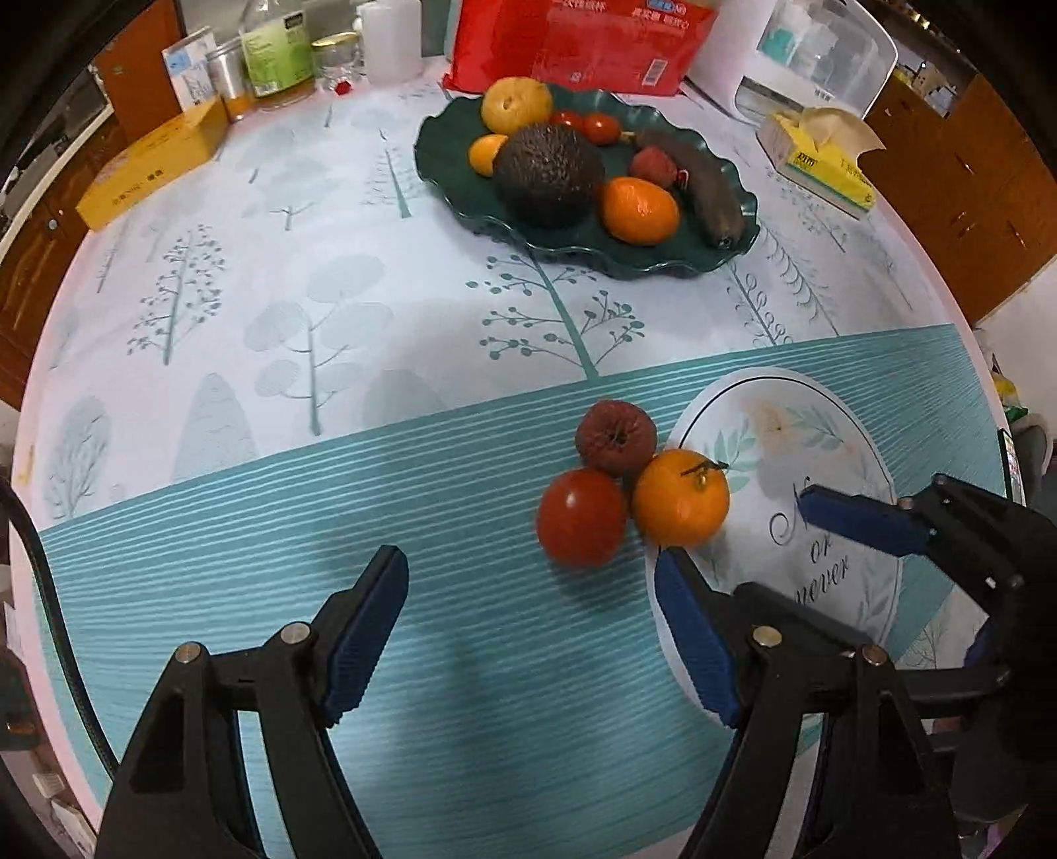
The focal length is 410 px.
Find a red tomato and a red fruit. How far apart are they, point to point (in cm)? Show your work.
Red tomato: pixel (581, 517), depth ≈ 13.6 cm
Red fruit: pixel (651, 165), depth ≈ 21.2 cm
Gap across the image ≈ 22.0 cm
Depth gap = 21.2 − 13.6 = 7.6 cm
Total distance = √(gap across the image² + depth gap²) = √(22.0² + 7.6²) = 23.3 cm
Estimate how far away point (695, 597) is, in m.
0.087
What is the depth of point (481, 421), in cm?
17.1
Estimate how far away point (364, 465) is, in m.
0.159
